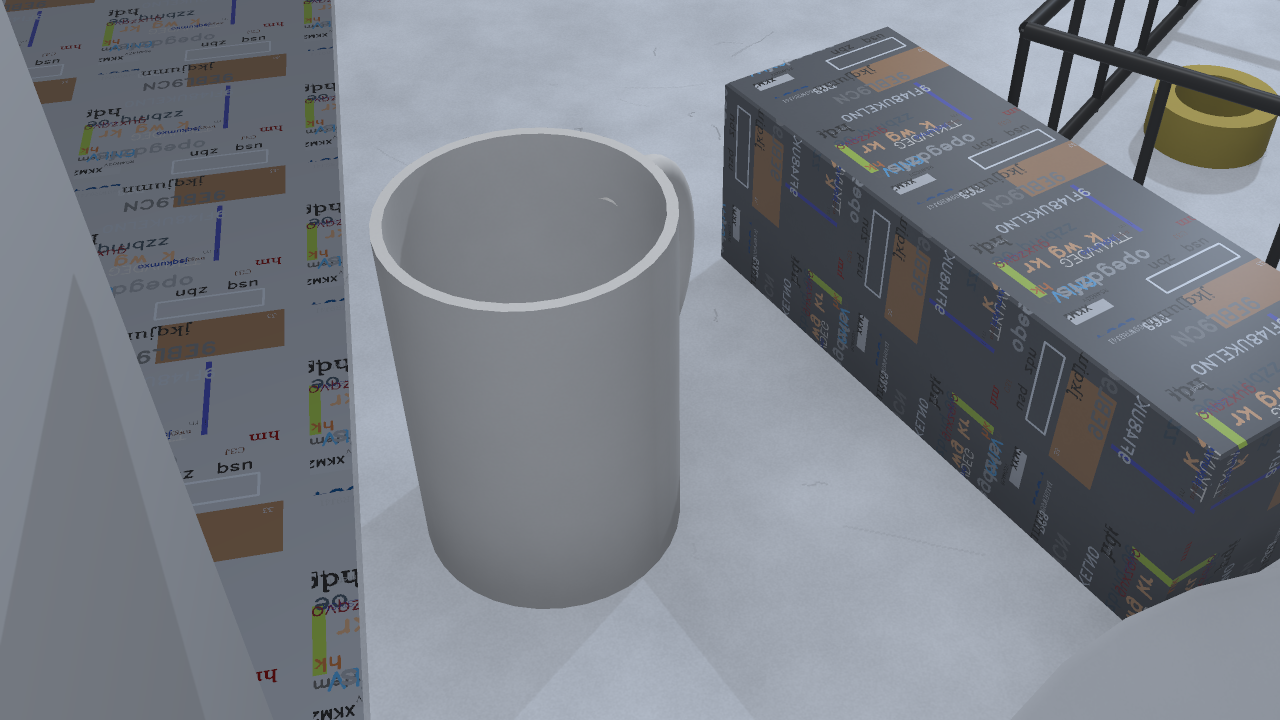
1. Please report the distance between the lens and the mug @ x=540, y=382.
about 0.314m
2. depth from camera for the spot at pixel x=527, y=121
about 0.561m
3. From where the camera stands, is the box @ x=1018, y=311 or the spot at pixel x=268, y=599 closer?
the box @ x=1018, y=311
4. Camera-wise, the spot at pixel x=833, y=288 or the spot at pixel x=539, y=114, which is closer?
the spot at pixel x=833, y=288
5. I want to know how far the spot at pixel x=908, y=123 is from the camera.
about 0.418m
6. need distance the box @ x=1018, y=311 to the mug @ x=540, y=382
about 0.132m
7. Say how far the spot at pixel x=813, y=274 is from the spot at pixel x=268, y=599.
about 1.006m
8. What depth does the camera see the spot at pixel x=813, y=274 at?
about 0.437m
